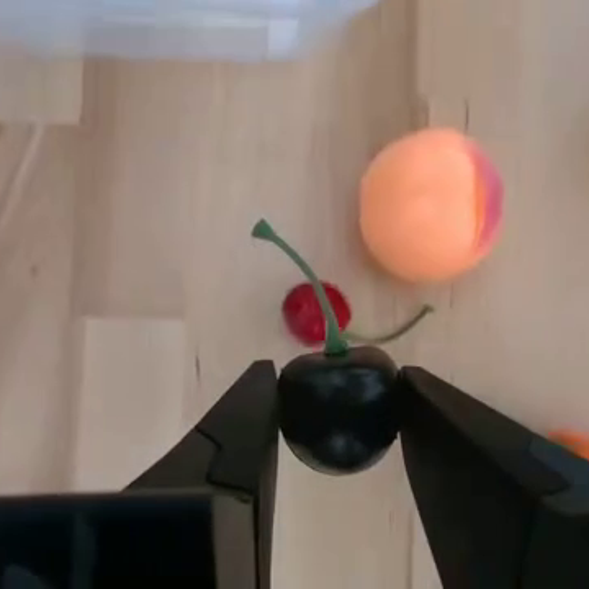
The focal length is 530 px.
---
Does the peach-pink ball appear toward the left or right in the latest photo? right
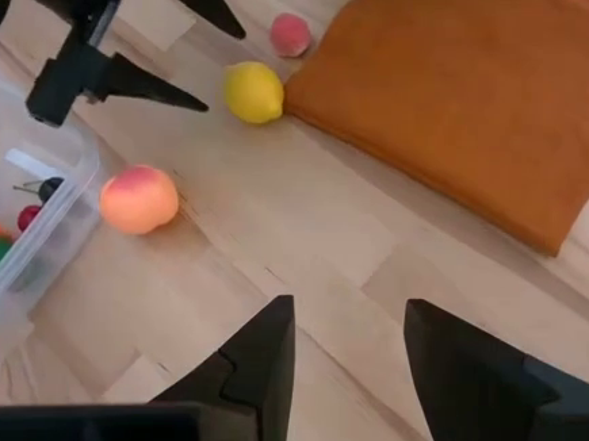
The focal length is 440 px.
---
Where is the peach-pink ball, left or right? left
